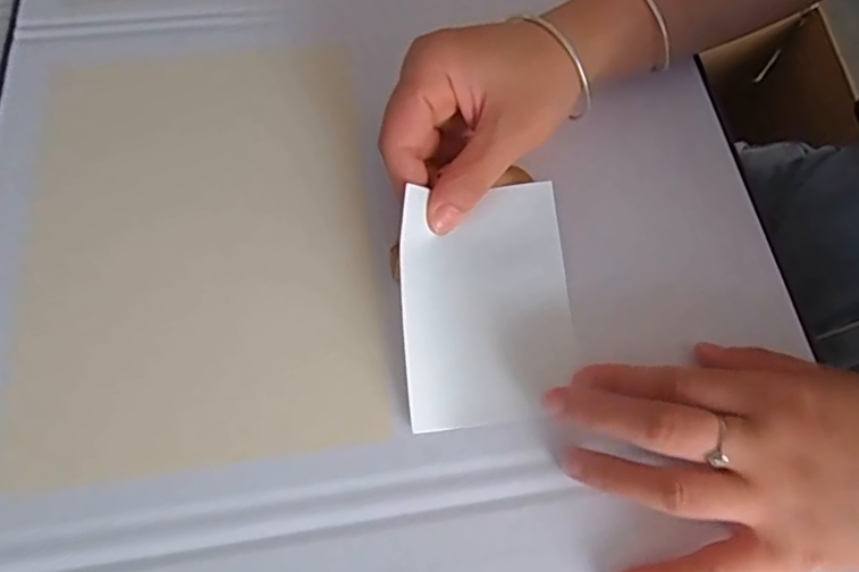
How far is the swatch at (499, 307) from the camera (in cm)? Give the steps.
Edge pixels: (493, 188), (493, 425)
Real size ≈ 10.7 cm
Size in the image = 425 − 188 = 237 px
Focal length ≈ 630 px
Depth = focal length × real size ÷ size in the image = 630 × 10.7 ÷ 237 = 28.4 cm
